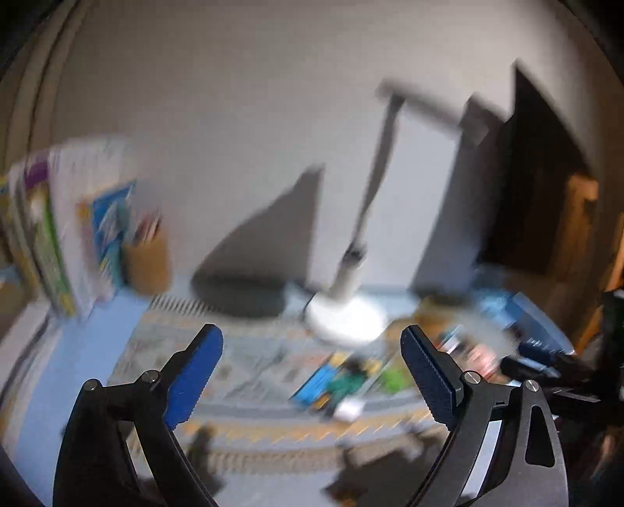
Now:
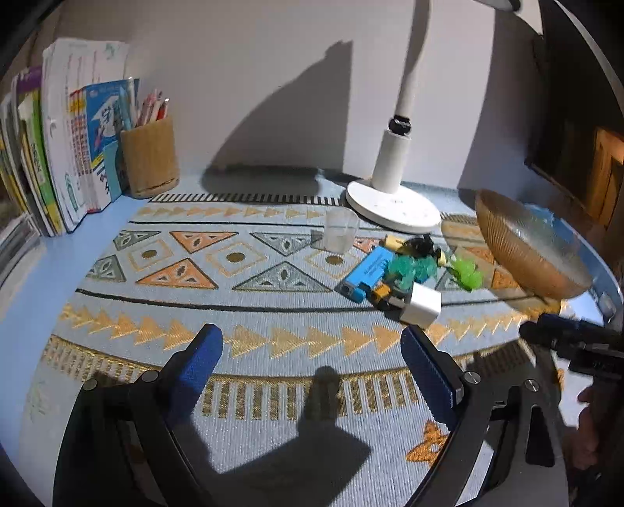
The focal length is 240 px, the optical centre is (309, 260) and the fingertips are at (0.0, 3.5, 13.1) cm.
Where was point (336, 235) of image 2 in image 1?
[296, 352]
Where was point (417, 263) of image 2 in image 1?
[351, 379]
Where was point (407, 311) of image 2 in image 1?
[335, 416]
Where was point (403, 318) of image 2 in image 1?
[334, 419]
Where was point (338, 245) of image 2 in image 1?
[296, 360]
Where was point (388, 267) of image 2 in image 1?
[329, 381]
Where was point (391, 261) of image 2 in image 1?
[332, 376]
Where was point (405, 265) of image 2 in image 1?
[342, 380]
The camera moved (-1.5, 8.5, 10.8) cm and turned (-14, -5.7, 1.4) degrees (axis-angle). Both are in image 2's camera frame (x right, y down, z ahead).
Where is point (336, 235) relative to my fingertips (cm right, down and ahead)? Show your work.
In image 1: (296, 352)
Lens distortion: too large to triangulate
Depth by eye ≈ 24.8 cm
Right of the camera = (x - centre x) * depth / focal length = (336 - 309) * 24.8 / 240 = 2.8 cm
Down from the camera = (y - centre y) * depth / focal length = (235 - 260) * 24.8 / 240 = -2.6 cm
From the fingertips = (right, down, depth) - fingertips = (2.8, -2.6, 24.8) - (0.0, 3.5, 13.1) = (2.8, -6.1, 11.7) cm
If I closed now, would that point be between the fingertips? no
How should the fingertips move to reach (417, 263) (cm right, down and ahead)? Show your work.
In image 1: (351, 379)
Lens distortion: too large to triangulate
Depth by eye ≈ 21.2 cm
Right of the camera ≈ 10.3 cm
Down from the camera ≈ 0.3 cm
From the fingertips = (right, down, depth) - fingertips = (10.3, 0.3, 21.2) - (0.0, 3.5, 13.1) = (10.3, -3.2, 8.1) cm
If I closed now, would that point be between the fingertips? no
